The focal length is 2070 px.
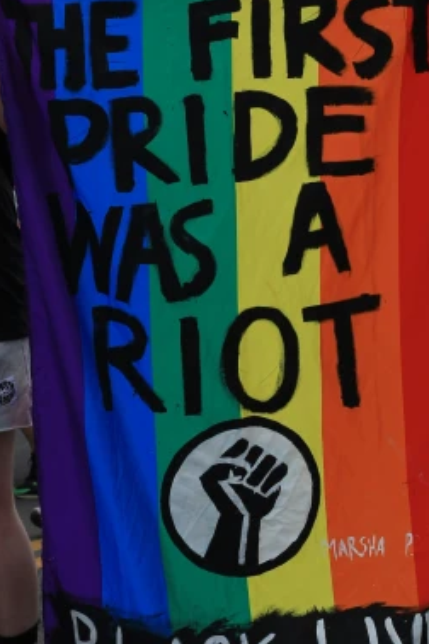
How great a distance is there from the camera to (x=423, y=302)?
4.24m

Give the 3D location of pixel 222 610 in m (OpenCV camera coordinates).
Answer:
(0.02, 0.59, 4.23)

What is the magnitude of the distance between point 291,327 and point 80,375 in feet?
1.47

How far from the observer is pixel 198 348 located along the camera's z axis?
4.25 meters

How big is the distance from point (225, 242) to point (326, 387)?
1.18 ft

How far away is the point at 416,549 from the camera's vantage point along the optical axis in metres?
4.24

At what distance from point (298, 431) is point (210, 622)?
0.43 metres

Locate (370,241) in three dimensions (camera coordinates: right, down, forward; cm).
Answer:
(32, -17, 424)

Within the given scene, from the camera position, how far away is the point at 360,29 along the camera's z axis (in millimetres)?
4230

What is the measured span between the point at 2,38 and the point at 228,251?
64cm

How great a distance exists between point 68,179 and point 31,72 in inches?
9.2

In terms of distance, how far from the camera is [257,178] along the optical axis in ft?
13.9

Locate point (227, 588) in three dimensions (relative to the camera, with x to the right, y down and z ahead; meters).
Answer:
(0.03, 0.54, 4.24)

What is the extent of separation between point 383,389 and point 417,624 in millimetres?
482

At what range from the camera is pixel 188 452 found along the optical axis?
14.0 ft

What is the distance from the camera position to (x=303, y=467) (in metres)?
4.25

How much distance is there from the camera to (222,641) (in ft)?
13.9

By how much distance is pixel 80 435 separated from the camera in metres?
4.29
